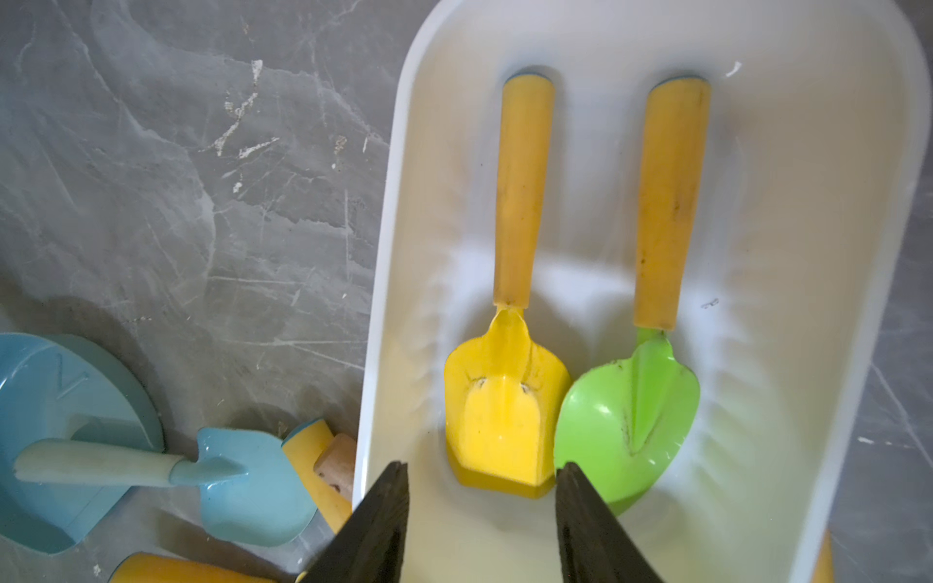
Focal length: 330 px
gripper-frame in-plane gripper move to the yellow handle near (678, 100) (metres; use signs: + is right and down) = 0.085, -0.094
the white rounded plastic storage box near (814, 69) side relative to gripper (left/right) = right
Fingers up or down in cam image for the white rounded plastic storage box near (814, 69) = up
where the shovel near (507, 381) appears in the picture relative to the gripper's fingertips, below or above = above
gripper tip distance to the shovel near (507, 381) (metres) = 0.065
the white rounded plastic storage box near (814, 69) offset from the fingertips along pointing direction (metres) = 0.070
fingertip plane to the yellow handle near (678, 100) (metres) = 0.098
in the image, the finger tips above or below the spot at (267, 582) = above
